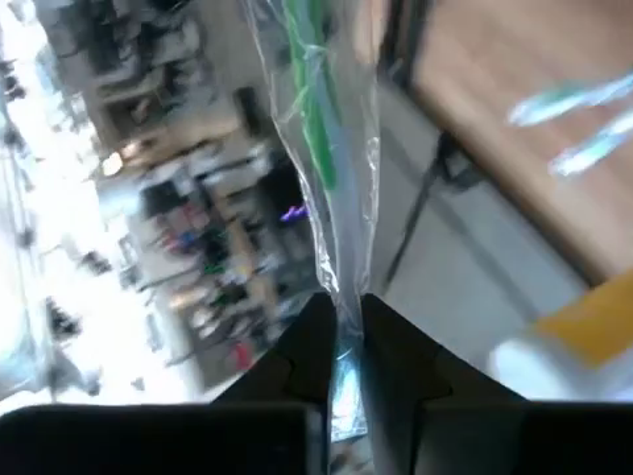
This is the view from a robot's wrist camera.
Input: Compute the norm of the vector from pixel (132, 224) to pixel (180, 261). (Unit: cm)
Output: 60.9 centimeters.
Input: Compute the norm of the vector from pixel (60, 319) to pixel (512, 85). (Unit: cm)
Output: 466.6 centimeters.
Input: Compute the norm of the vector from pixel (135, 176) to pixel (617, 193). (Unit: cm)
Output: 445.0 centimeters.
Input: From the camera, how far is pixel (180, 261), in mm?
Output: 4533 millimeters.
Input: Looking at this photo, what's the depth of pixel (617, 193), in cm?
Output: 47.9 centimeters.
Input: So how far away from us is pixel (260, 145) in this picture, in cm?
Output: 466.7 centimeters.
